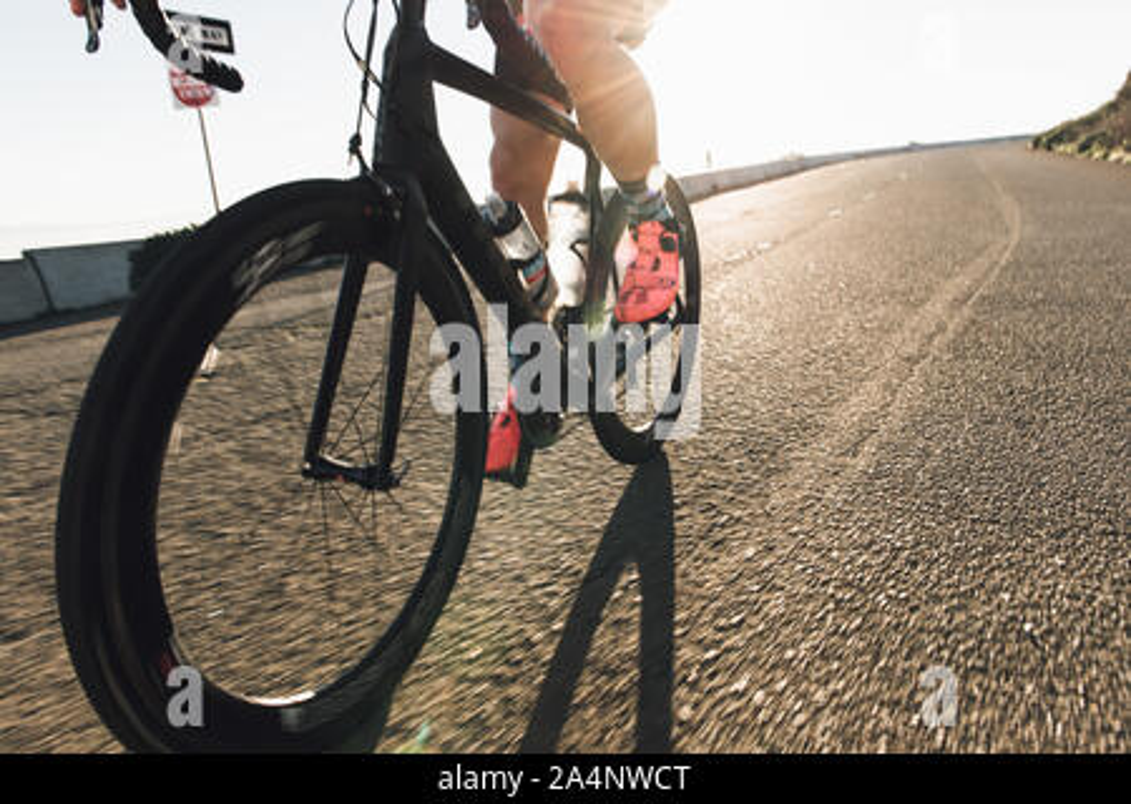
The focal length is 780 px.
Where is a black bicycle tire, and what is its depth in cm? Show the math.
Pixel: (131, 443)
Edge pixels: (197, 749), (267, 192)
Size in pixels = sqrt((267 - 197)^2 + (749 - 192)^2) = 561 px
Real size: about 59.3 cm
Depth = focal length * real size / size in pixels = 780 * 59.3 / 561 = 82.4 cm
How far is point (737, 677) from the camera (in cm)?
111.9
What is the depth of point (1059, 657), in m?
1.128
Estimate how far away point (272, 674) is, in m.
1.132
